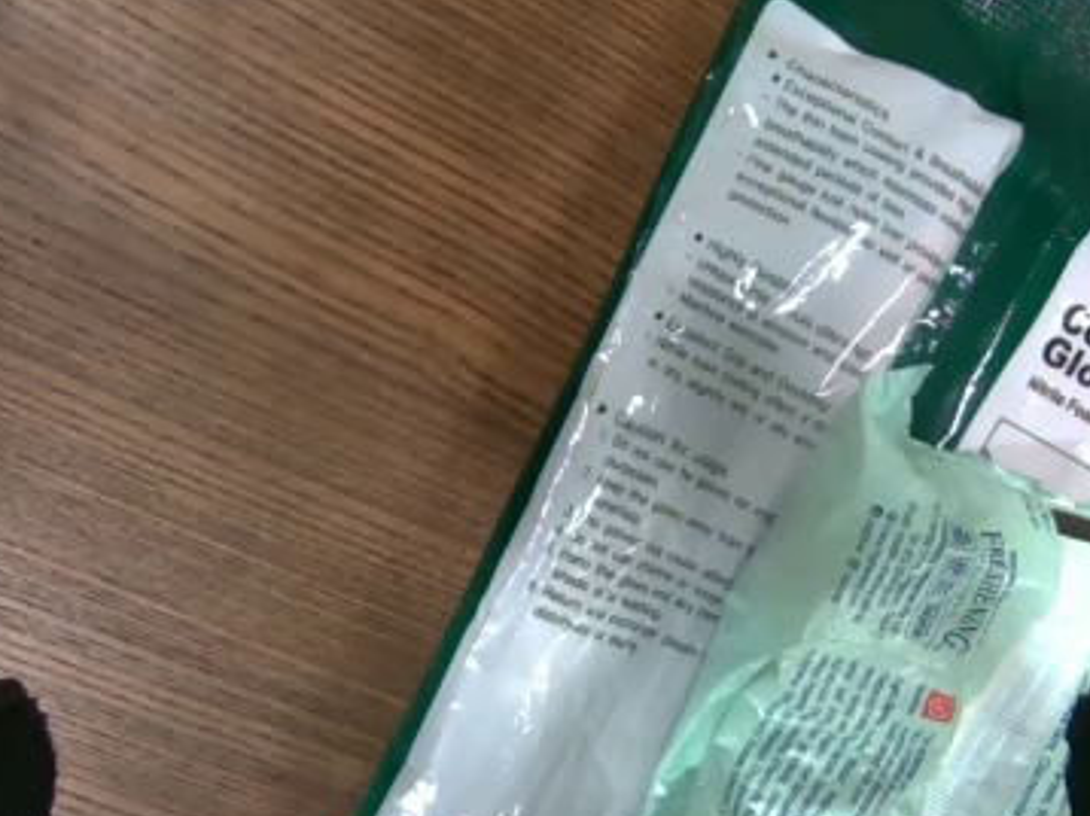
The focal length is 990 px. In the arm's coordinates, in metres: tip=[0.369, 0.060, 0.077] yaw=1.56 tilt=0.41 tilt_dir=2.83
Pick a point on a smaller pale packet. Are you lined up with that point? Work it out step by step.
Smaller pale packet: at (939, 598)
Spot straight below the gripper: (500, 537)
Error right in the image: about 0.063 m
Error up in the image: about -0.001 m
Image right, in the arm's axes = (cos(yaw), sin(yaw)) = (cos(1.56), sin(1.56)) = (0.011, 1.000)
Image up, in the arm's axes = (-sin(yaw), cos(yaw)) = (-1.000, 0.011)
Move = error right * image right + error up * image up = 0.063 * (0.011, 1.000) + (-0.001) * (-1.000, 0.011) = (0.002, 0.063) m
Goal = tip + move = (0.369, 0.060) + (0.002, 0.063) = (0.371, 0.123) m
Length of the move = sqrt(0.002^2 + 0.063^2) = 0.063 m
Lined up (within 0.02 m)? 0.063 >= 0.02, so no
